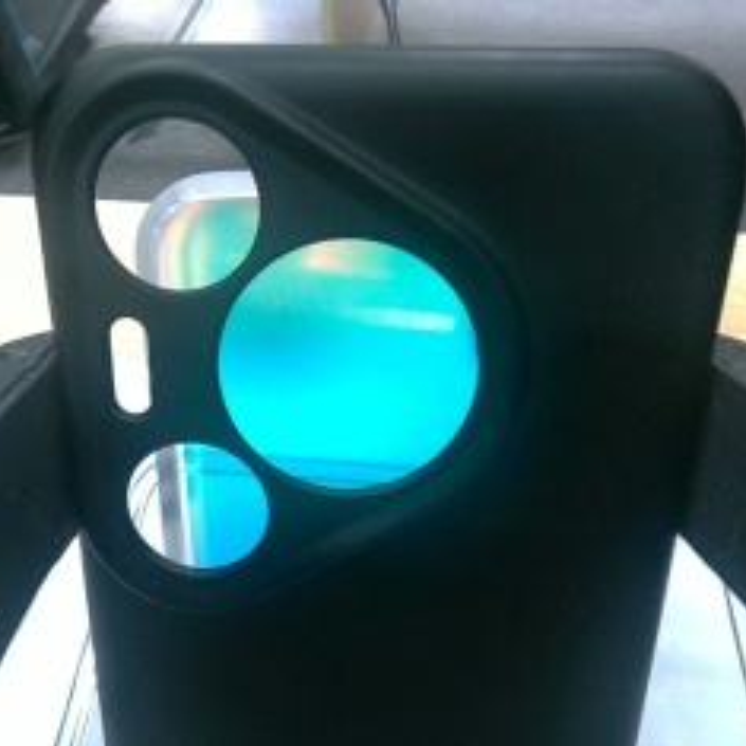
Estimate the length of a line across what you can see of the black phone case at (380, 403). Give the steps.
Real size ≈ 7.8 cm
Endpoints: (68, 403), (703, 403)
Size in pixels = 703 − 68 = 635 px
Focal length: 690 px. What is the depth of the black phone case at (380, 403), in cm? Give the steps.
Distance from the camera = focal length × real size ÷ size in pixels = 690 × 7.8 ÷ 635 = 8.5 cm
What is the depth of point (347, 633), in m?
0.095
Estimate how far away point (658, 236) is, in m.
0.076
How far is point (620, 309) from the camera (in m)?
0.079
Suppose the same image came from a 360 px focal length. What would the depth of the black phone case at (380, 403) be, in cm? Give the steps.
Distance from the camera = focal length × real size ÷ size in pixels = 360 × 7.8 ÷ 635 = 4.4 cm
